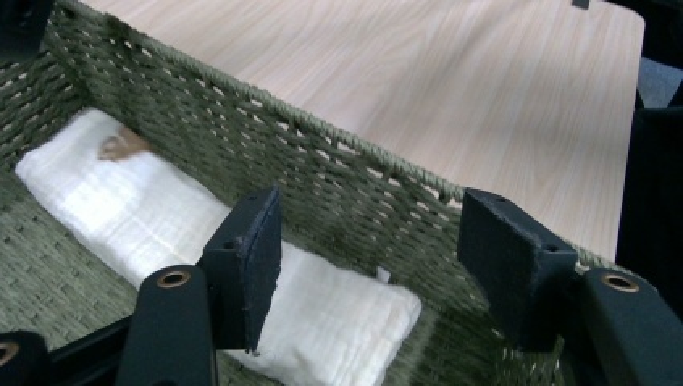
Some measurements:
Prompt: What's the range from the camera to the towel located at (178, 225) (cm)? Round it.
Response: 23 cm.

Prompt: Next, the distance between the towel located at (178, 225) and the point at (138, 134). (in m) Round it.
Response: They're about 0.10 m apart.

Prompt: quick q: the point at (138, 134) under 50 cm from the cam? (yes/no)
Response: yes

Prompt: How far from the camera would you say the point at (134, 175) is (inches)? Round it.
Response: The depth is 10 in.

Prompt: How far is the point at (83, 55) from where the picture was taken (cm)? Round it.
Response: I'd say 23 cm.

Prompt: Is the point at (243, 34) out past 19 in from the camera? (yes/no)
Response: no

